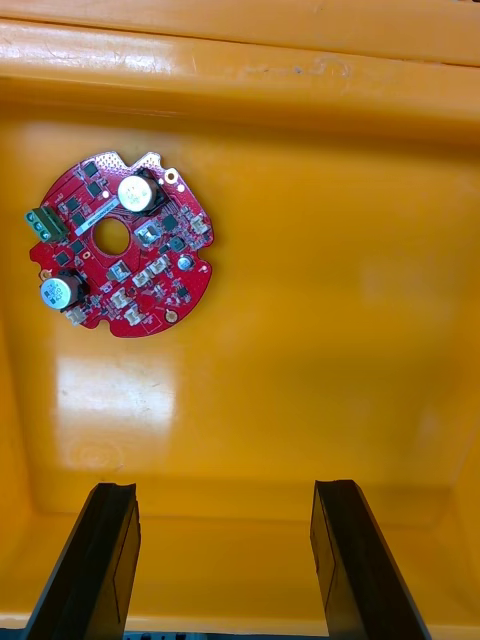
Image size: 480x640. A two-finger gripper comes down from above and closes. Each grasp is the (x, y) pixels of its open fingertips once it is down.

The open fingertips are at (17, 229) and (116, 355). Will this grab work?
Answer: Yes

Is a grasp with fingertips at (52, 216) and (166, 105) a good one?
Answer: No

